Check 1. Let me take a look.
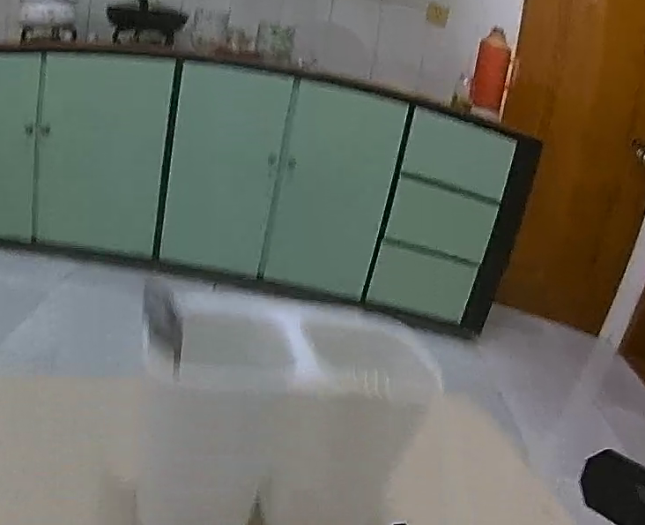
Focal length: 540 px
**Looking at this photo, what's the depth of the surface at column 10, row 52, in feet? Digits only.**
5.0

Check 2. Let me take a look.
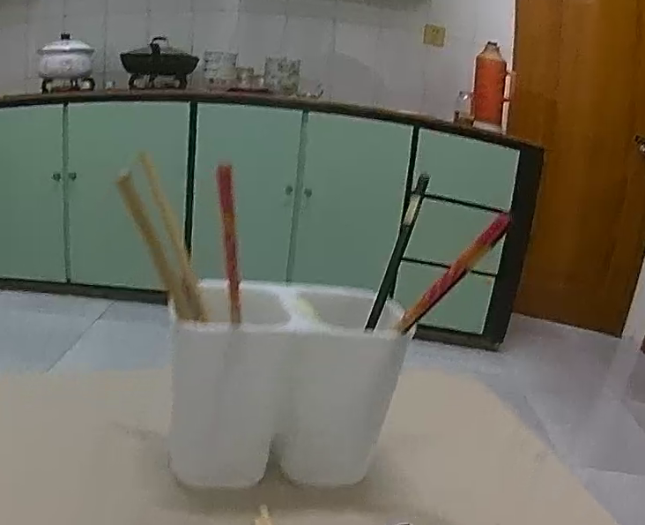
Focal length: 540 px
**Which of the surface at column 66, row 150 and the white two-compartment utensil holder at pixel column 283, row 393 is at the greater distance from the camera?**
surface at column 66, row 150

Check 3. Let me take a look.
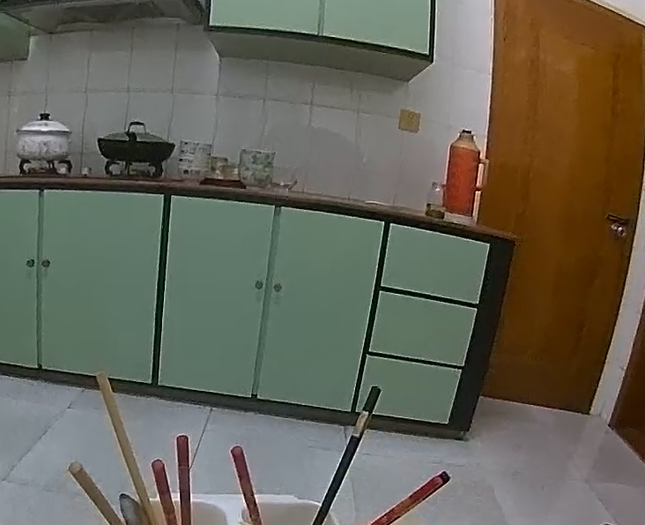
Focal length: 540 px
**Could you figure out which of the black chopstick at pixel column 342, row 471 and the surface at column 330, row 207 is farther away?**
surface at column 330, row 207

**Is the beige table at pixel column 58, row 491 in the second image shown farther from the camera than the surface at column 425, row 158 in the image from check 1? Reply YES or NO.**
NO.

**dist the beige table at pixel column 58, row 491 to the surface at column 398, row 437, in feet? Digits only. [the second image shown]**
0.9

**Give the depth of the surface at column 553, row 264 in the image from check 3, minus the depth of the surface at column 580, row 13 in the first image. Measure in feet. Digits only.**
1.2

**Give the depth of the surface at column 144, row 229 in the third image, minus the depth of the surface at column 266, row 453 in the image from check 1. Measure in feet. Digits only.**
4.9

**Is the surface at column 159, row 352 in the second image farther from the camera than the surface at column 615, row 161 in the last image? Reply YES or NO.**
NO.

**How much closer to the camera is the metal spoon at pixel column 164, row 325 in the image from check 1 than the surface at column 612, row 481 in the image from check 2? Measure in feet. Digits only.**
3.4

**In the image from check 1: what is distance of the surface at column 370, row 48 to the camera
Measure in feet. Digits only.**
6.8

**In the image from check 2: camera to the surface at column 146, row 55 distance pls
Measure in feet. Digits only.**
6.0

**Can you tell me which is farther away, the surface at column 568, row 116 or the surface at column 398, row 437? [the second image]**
surface at column 568, row 116

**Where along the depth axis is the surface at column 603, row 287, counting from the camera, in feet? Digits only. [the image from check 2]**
8.0

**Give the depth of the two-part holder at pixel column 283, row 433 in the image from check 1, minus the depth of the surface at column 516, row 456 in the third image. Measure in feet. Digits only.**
-5.4

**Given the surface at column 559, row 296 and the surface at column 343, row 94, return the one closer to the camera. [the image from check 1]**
surface at column 343, row 94

